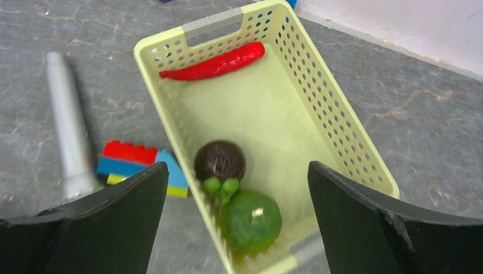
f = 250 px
Q1. Please estimate how far the red chilli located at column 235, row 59 lies ahead of the gripper tips along its pointing axis. Don't use digits.
A1. Twenty-four centimetres.

